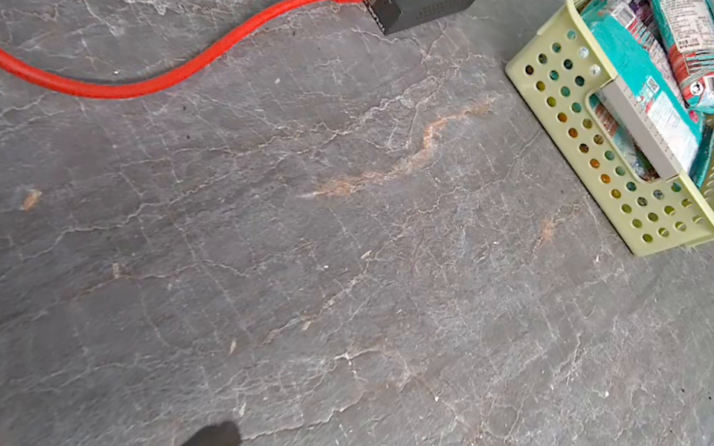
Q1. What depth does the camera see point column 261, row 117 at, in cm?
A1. 28.2 cm.

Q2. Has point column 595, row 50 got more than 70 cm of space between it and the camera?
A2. No.

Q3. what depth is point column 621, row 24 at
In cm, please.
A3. 36.5 cm.

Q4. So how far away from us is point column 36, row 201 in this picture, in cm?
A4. 22.9 cm.

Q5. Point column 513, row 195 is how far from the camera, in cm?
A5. 34.9 cm.

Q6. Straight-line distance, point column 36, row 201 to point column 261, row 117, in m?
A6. 0.100 m.

